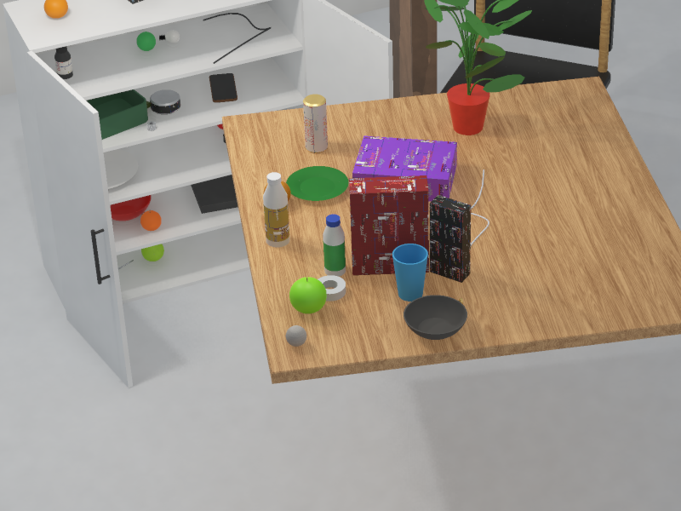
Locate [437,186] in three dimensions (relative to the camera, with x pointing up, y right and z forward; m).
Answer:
(0.155, 0.216, 4.135)

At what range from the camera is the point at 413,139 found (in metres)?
4.259

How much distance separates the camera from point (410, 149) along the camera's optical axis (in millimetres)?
4224

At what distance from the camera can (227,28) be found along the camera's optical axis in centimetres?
521.4

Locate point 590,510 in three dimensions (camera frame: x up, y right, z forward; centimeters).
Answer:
(-63.5, 62.2, 460.8)

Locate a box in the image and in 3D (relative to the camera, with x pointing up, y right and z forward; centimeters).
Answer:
(386, 220), at (7.4, 9.7, 386.3)

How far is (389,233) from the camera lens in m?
3.884

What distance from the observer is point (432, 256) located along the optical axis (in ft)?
12.855

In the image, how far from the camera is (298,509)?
4643 mm

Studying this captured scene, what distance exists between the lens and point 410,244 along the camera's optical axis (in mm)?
3854

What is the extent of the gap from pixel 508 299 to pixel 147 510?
1279 millimetres

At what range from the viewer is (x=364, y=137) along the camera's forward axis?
4.271 metres

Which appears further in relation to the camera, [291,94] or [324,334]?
[291,94]

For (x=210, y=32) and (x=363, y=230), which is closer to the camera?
(x=363, y=230)

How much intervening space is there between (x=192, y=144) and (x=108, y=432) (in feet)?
3.079

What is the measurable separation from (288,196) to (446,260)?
44.1cm

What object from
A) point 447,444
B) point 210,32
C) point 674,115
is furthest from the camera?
point 674,115

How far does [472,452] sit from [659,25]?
236.7 centimetres
